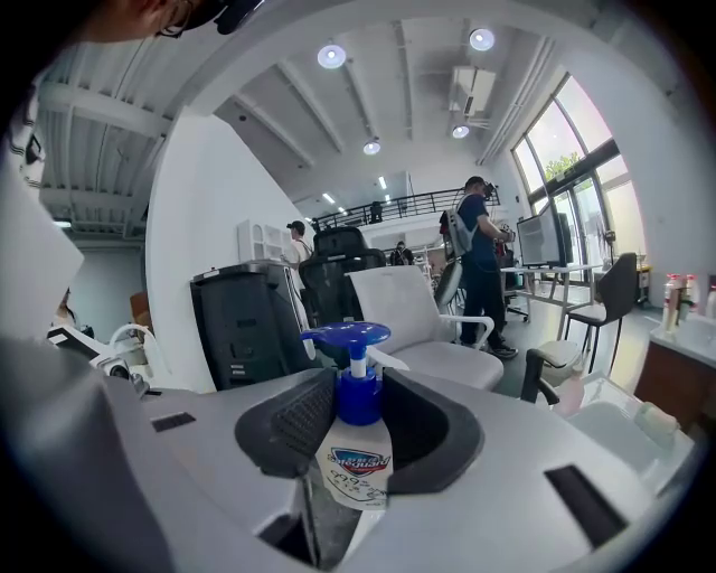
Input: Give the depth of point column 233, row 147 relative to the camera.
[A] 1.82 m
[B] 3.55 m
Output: [A] 1.82 m
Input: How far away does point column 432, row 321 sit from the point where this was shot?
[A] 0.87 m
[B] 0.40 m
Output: [A] 0.87 m
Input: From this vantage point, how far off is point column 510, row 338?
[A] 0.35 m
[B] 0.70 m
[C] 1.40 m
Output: [C] 1.40 m
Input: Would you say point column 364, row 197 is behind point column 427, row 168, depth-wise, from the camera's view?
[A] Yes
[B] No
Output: [A] Yes
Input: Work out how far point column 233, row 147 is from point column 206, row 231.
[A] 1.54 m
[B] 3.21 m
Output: [A] 1.54 m
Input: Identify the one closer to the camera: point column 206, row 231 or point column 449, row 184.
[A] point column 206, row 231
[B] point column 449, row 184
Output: [A] point column 206, row 231
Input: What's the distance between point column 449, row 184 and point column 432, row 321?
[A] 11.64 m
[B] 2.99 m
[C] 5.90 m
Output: [C] 5.90 m
